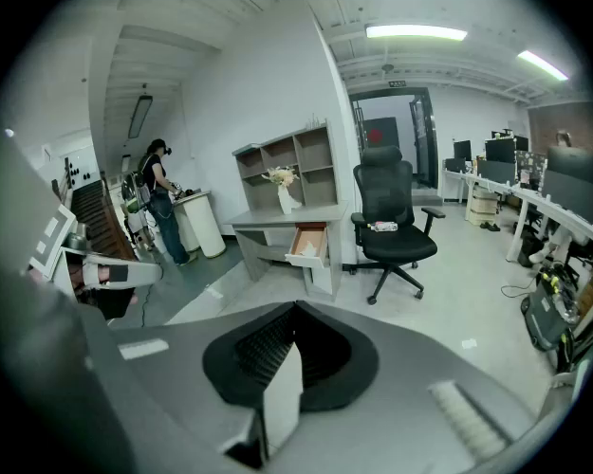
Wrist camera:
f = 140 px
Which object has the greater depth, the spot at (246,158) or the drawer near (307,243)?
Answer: the spot at (246,158)
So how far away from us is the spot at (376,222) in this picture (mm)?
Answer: approximately 1178 mm
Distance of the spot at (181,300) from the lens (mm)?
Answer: approximately 924 mm
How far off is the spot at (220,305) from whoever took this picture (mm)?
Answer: approximately 1152 mm
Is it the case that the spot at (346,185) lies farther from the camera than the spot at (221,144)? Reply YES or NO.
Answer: NO
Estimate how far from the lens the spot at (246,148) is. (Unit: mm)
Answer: approximately 1028 mm
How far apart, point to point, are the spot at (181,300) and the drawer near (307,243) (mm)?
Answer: approximately 1102 mm
